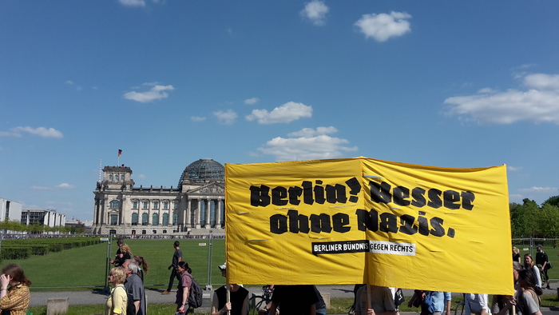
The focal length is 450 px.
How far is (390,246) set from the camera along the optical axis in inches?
236

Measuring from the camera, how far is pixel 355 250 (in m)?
6.07

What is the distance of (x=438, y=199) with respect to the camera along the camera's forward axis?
20.4ft

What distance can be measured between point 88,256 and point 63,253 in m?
3.63

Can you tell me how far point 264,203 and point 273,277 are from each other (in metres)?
1.02

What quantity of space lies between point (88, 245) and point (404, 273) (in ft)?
199

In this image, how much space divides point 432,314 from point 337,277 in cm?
324

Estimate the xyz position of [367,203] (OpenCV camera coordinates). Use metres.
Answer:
(1.21, 0.63, 6.14)

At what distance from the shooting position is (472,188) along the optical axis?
245 inches

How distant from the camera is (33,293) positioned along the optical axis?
16.2 m

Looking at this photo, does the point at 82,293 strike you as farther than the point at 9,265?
Yes

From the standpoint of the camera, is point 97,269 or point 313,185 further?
point 97,269

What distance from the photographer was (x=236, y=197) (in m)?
6.46

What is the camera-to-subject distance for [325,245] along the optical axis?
6145 millimetres

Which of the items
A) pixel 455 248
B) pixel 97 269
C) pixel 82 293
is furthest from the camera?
pixel 97 269

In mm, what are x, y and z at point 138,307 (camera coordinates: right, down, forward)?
(-2278, 2420, 7254)

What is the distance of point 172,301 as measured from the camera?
588 inches

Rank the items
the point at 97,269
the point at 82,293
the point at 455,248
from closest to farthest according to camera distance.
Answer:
the point at 455,248 → the point at 82,293 → the point at 97,269

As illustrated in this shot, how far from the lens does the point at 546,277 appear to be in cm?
1769

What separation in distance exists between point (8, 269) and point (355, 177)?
4.85m

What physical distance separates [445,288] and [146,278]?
18024 mm

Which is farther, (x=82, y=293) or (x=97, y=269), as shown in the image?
(x=97, y=269)

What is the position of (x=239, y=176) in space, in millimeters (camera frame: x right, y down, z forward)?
(-584, 272, 6496)
